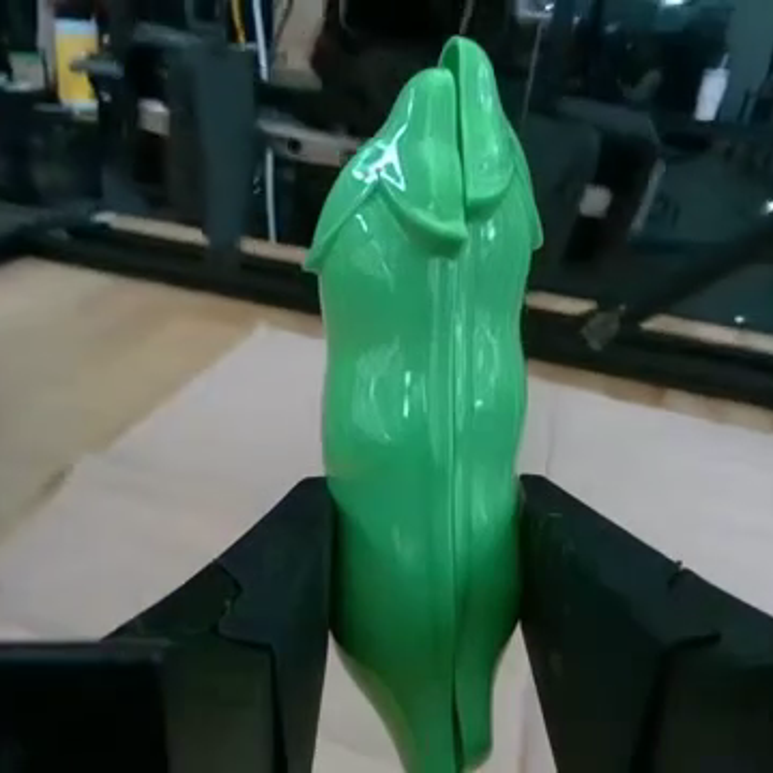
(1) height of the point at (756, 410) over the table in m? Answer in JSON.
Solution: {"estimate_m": 0.000}
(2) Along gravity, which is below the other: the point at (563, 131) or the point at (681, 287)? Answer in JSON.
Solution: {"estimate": "point at (681, 287)"}
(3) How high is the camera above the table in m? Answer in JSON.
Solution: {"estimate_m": 0.212}
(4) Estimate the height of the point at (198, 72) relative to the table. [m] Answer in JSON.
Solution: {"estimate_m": 0.197}
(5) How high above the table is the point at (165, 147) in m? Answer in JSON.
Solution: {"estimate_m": 0.171}
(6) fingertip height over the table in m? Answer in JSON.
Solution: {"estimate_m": 0.146}
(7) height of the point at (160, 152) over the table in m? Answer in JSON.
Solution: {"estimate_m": 0.169}
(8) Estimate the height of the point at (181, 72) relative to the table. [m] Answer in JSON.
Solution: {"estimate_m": 0.197}
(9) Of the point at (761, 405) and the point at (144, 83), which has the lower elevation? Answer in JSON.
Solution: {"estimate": "point at (761, 405)"}
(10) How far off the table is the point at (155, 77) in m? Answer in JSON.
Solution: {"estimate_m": 0.193}
